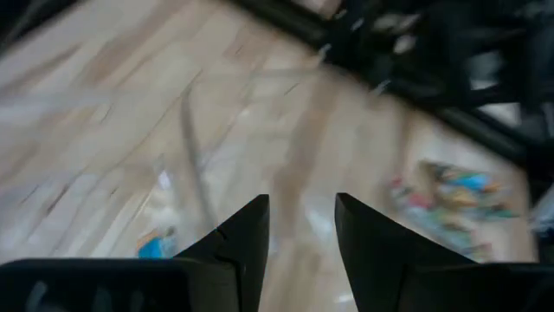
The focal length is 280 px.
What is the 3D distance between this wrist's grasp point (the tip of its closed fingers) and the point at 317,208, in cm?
22.4

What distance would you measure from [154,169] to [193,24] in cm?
22.7

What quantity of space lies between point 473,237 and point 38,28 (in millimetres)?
603

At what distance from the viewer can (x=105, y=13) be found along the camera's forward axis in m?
0.356

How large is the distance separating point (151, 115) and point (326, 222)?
9.20 inches

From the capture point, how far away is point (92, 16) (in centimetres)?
34.7

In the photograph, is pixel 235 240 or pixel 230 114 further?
pixel 230 114

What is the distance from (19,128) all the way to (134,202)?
0.130 meters

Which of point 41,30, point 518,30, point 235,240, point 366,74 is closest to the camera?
point 235,240

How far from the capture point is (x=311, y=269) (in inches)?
11.56

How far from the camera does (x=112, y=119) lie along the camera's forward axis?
0.978ft

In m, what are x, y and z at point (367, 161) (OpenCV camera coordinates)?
(0.121, 0.004, 0.384)

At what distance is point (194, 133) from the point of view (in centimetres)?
32.0

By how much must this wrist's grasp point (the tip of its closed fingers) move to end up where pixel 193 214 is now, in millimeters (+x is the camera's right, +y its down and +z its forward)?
(-96, 37, 171)

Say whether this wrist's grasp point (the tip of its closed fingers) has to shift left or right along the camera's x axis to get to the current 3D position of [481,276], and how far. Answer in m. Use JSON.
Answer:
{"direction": "right", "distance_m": 0.018}

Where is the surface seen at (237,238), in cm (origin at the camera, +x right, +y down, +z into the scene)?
(-1.0, 2.0, 6.9)

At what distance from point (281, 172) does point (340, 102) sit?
157mm

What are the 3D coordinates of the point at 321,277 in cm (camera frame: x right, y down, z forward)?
(4.4, 12.5, 29.3)

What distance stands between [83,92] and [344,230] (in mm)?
328

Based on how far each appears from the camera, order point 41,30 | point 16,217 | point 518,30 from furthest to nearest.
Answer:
1. point 41,30
2. point 16,217
3. point 518,30

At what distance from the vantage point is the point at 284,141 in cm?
35.5

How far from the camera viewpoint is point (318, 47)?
44.2 cm

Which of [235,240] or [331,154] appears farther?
[331,154]

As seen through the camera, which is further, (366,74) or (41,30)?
(366,74)

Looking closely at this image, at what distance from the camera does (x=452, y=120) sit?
467mm

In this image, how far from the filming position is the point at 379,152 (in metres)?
0.397

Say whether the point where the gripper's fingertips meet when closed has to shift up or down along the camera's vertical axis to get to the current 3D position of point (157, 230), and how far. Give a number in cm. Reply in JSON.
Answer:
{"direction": "down", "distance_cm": 4.9}
